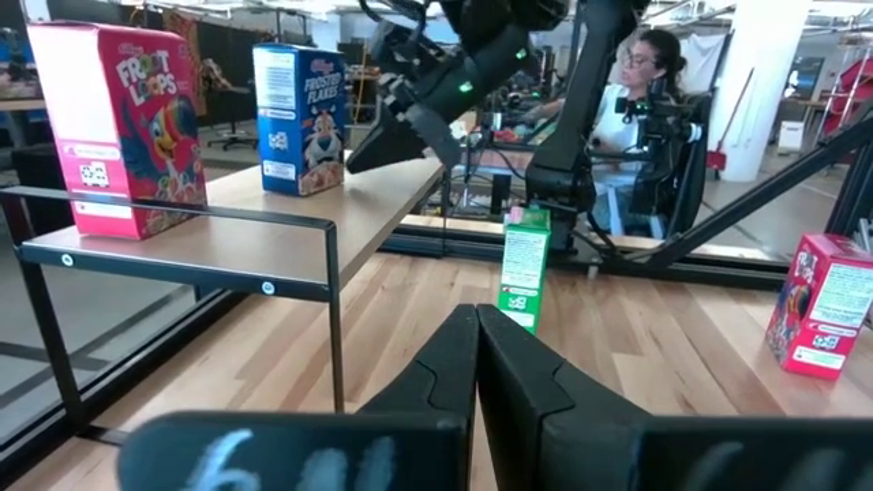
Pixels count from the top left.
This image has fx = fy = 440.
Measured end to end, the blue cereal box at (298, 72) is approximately 12 centimeters.
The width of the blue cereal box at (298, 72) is 8 centimeters.
